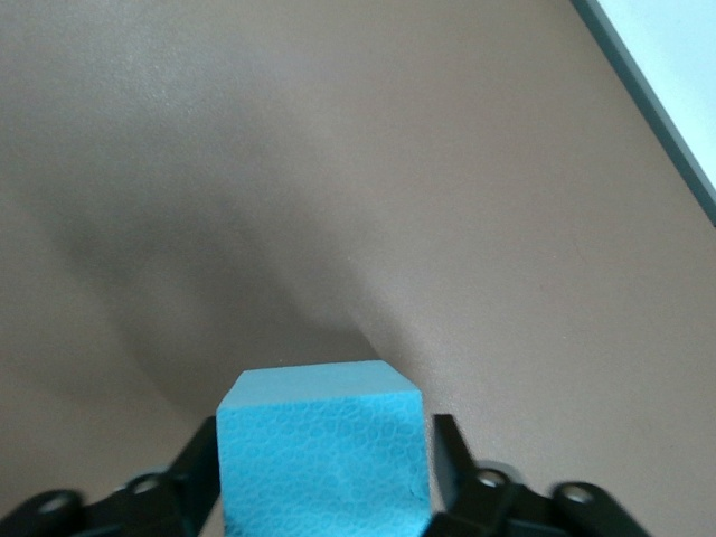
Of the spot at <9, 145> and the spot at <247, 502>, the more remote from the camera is the spot at <9, 145>.
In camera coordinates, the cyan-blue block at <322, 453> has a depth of 4.9 in.
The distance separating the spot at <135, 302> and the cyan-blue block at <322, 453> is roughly 4.1 in.
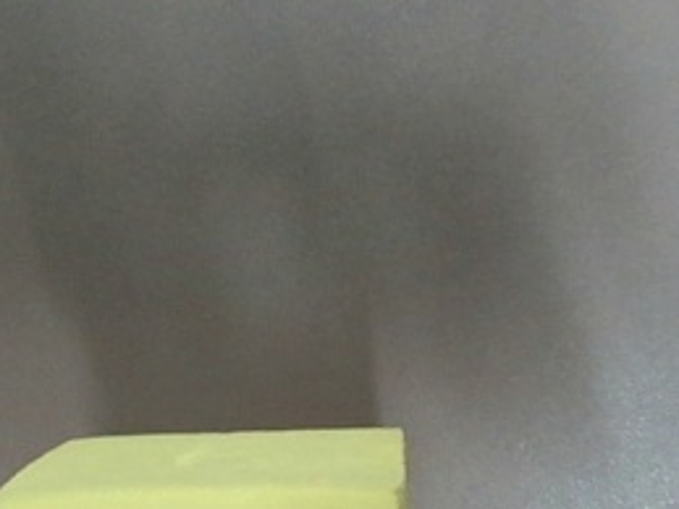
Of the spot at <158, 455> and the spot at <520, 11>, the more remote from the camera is the spot at <520, 11>.
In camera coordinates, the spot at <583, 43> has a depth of 9.2 in.
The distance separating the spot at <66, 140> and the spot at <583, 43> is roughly 5.0 in.
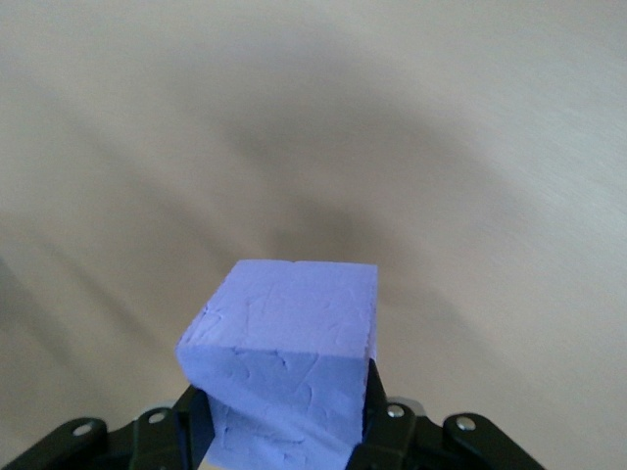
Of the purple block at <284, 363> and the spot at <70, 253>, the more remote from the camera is the spot at <70, 253>.
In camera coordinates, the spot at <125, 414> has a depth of 13.4 in.
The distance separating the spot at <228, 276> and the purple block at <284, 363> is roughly 2.1 in.
